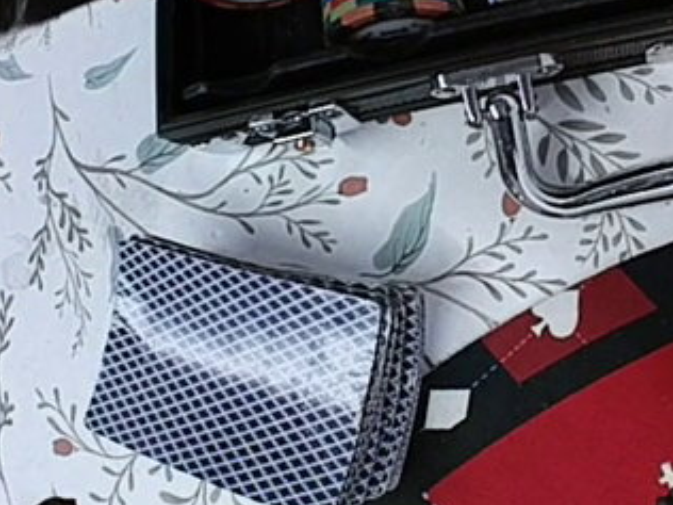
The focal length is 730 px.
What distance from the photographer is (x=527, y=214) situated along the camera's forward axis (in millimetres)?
201

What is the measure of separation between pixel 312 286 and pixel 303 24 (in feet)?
0.296

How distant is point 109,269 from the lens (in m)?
0.253

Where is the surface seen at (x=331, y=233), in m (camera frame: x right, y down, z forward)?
(-0.002, -0.006, 0.223)

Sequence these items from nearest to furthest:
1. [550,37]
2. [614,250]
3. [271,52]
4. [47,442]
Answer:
[550,37] < [614,250] < [271,52] < [47,442]

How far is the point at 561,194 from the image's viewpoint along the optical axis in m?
0.189

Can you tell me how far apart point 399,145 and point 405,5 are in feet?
0.173

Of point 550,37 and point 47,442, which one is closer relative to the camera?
point 550,37

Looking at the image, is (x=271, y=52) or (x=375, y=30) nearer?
(x=375, y=30)

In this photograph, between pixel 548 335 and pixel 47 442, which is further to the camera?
pixel 47 442

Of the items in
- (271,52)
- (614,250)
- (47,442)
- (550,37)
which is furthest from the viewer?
(47,442)

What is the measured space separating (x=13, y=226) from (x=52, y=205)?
2.3 centimetres

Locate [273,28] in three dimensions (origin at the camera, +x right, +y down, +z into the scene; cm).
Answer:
(-2.1, -7.3, 23.1)

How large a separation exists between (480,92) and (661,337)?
0.271 ft

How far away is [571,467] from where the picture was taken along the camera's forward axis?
0.188 m

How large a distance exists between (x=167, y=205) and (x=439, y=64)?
113 millimetres

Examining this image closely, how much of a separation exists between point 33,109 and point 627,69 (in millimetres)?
226

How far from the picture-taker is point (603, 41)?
168 mm

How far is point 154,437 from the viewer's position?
20.2 cm

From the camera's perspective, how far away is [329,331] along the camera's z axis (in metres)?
0.187

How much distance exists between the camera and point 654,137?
0.189m

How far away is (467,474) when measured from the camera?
0.199 meters

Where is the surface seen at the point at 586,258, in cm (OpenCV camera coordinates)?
(6.9, 0.3, 19.4)
